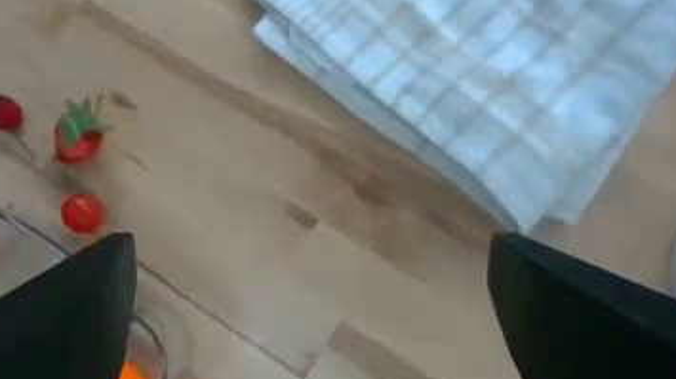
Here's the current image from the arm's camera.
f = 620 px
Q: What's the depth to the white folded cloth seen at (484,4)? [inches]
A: about 15.4 inches
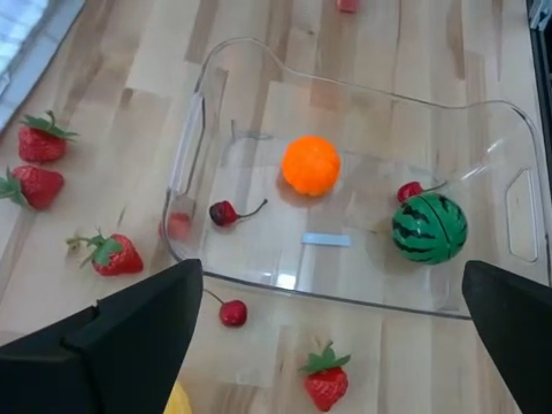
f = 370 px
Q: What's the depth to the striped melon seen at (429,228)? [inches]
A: about 11.5 inches
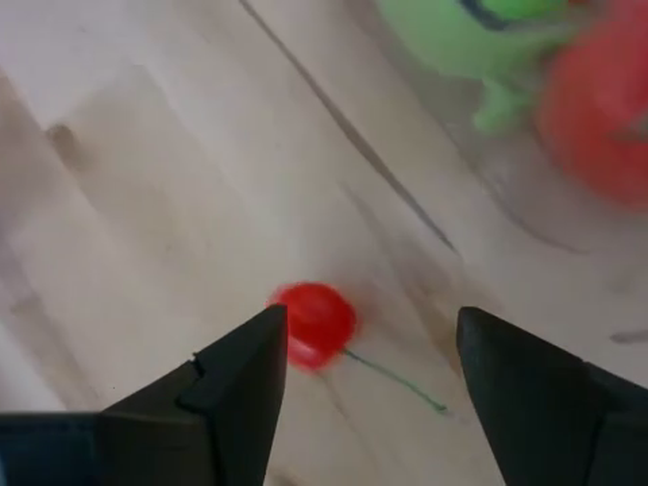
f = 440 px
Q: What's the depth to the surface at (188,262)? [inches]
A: about 5.7 inches
